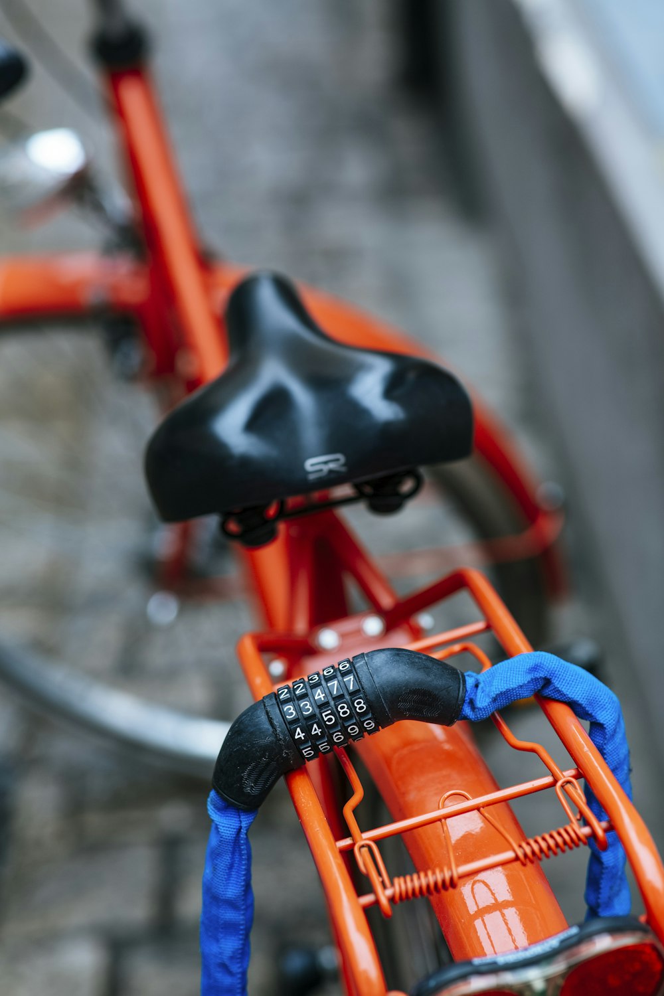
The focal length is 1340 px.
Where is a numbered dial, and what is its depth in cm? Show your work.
Pixel: (326, 710)
Endpoints: (288, 728), (363, 690)
Size in pixels = √((363 - 288)² + (728 - 690)²) = 84 px
True size ≈ 4.0 cm
Depth = focal length × true size / size in pixels = 1340 × 4.0 / 84 = 63.8 cm
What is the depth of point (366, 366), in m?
0.77
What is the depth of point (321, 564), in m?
0.91
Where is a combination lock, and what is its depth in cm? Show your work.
Pixel: (331, 717)
Endpoints: (214, 769), (451, 665)
Size in pixels = √((451 - 214)² + (769 - 665)²) = 259 px
True size ≈ 12.3 cm
Depth = focal length × true size / size in pixels = 1340 × 12.3 / 259 = 63.6 cm
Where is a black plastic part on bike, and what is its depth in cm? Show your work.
Pixel: (301, 414)
Endpoints: (151, 440), (462, 390)
Size in pixels = √((462 - 151)² + (440 - 390)²) = 315 px
True size ≈ 17.6 cm
Depth = focal length × true size / size in pixels = 1340 × 17.6 / 315 = 74.9 cm
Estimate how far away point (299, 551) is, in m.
0.88
